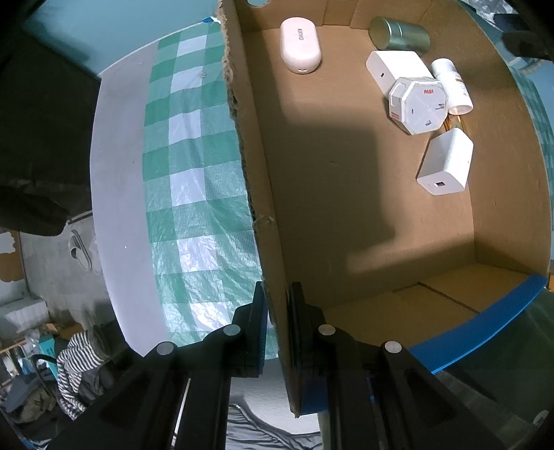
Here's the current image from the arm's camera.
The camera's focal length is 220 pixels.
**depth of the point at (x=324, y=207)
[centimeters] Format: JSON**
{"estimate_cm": 17.2}

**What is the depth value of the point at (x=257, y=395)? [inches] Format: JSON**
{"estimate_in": 17.5}

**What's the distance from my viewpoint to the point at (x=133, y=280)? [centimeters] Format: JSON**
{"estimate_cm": 18.0}

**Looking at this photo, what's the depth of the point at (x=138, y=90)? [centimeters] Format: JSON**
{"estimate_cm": 17.5}

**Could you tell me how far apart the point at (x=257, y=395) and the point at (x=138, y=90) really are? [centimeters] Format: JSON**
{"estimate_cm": 67.2}

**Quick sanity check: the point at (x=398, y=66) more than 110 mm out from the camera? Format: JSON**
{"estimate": true}

